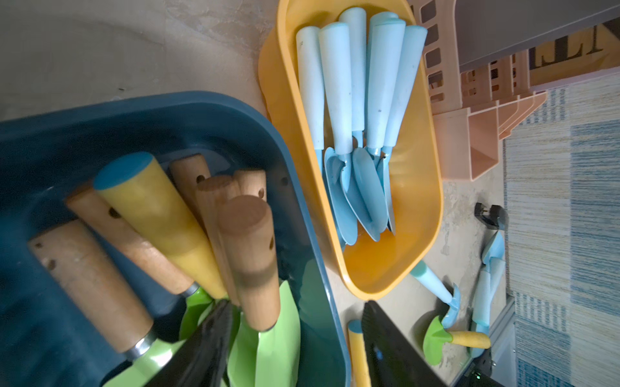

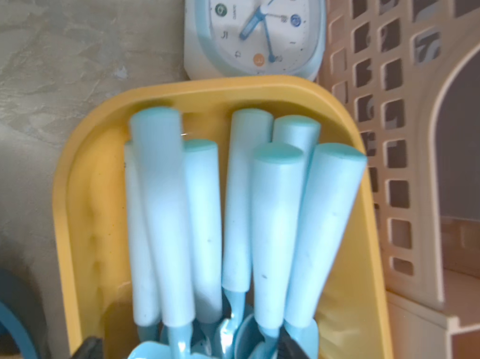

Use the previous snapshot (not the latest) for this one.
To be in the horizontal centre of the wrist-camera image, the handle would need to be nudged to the right.
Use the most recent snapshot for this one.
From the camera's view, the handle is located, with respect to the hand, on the right.
